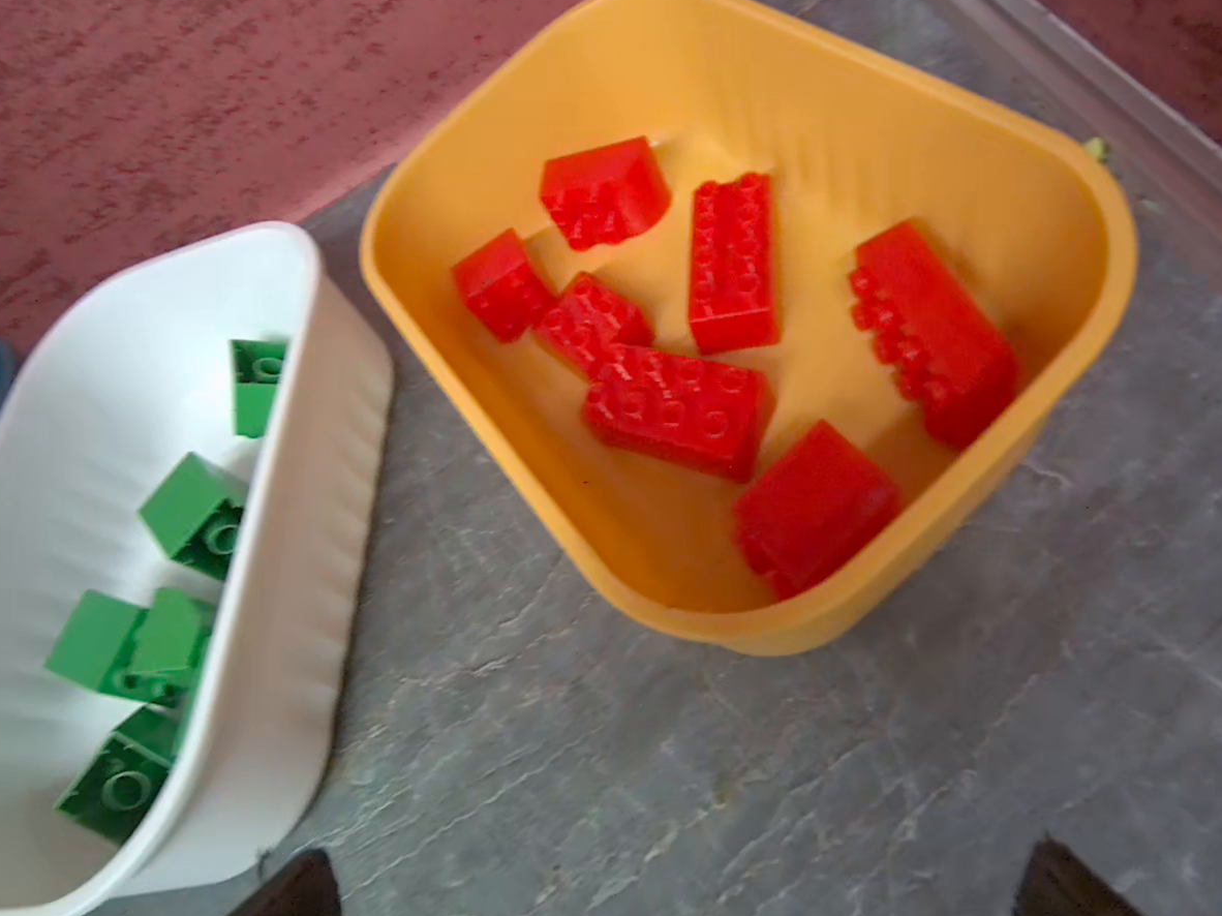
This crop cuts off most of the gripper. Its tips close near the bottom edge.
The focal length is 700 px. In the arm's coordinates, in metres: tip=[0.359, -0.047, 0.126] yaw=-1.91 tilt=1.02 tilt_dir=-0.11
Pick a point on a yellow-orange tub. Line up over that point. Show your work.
Yellow-orange tub: pixel (868, 88)
Going straight down, the gripper lands at: (805, 902)
Offset right in the picture ≈ 0.053 m
Offset up in the picture ≈ 0.211 m
Picture right, in the arm's axes = (cos(yaw), sin(yaw)) = (cos(-1.91), sin(-1.91)) = (-0.333, -0.943)
Picture up, in the arm's axes = (-sin(yaw), cos(yaw)) = (0.943, -0.333)
Move = offset right × picture right + offset up × picture up = 0.053 × (-0.333, -0.943) + 0.211 × (0.943, -0.333) = (0.181, -0.120) m
New position = tip + move = (0.359, -0.047) + (0.181, -0.120) = (0.540, -0.167) m
Distance to move = √(0.181² + (-0.120)²) = 0.217 m
Already lined up (within 0.02 m)? 0.217 ≥ 0.02, so no
